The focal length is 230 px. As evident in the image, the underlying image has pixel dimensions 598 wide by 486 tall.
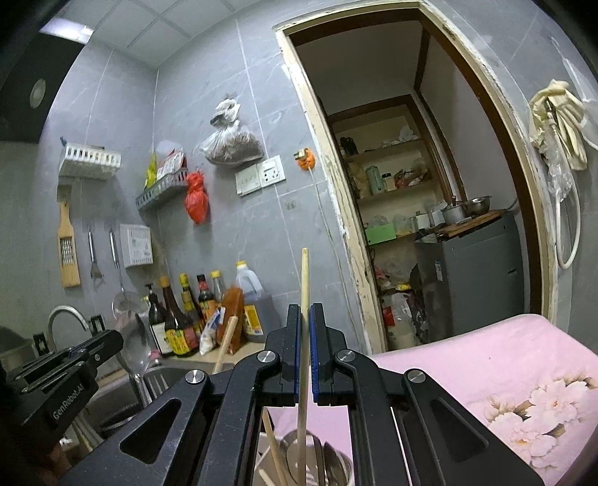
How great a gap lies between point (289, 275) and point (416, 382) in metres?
0.656

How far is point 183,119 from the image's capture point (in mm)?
816

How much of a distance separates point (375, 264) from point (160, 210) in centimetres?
164.7

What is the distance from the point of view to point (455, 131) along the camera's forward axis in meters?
1.157

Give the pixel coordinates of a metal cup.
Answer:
(336, 460)

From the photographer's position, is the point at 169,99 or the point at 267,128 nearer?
the point at 267,128

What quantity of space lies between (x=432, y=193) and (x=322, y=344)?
209.5cm

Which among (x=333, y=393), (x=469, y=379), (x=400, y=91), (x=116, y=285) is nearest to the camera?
(x=333, y=393)

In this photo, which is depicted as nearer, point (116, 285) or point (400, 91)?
point (116, 285)

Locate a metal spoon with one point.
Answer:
(135,337)

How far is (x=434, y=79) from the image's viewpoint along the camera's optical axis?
1.046m

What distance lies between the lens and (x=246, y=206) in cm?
73.9

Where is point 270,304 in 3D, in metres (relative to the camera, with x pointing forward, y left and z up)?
(0.673, 0.091, -0.154)

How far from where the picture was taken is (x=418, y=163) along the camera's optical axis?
1759 mm

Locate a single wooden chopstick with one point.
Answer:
[305,284]

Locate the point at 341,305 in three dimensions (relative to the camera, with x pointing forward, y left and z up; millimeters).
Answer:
(671, -122, -158)

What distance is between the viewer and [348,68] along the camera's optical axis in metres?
1.420

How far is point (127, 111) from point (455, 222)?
1.848 metres

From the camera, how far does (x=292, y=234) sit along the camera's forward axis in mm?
698

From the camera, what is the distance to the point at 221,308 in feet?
2.143

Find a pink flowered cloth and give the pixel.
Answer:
[486, 366]
